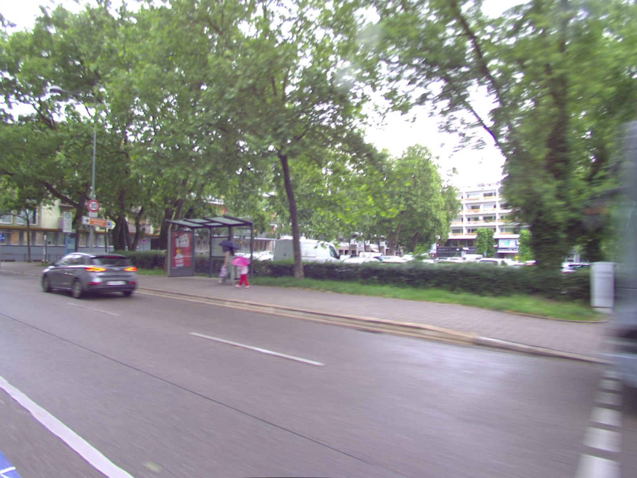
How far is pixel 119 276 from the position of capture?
11.4 meters

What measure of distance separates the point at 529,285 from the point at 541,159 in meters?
3.79

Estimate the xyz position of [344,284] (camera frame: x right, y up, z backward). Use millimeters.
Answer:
(913, -1611, -14680)

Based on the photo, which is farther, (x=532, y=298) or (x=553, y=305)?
(x=532, y=298)

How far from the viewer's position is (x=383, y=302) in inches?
442

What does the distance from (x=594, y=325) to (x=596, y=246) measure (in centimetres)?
864

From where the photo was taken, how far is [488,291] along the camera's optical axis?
45.1 feet

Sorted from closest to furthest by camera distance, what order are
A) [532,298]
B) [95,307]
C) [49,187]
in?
[95,307] → [532,298] → [49,187]

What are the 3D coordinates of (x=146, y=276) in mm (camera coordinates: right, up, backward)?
(-5458, -1153, -12224)

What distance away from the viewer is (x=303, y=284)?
14.9 m

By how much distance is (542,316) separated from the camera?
31.8ft

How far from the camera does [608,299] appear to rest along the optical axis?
1065 centimetres

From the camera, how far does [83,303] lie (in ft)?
35.9

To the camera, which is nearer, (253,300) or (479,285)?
(253,300)

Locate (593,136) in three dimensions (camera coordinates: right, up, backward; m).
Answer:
(10.13, 3.67, -15.49)

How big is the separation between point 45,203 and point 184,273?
32040mm

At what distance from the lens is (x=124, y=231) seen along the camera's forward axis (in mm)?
32484

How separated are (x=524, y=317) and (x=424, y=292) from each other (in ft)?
11.9

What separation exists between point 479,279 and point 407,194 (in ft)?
161

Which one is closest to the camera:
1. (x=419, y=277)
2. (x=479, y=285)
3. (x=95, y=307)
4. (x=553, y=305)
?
(x=95, y=307)

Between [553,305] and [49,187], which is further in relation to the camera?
[49,187]

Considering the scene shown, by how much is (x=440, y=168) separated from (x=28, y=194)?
58.0 m

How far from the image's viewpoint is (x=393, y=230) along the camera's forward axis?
237 feet
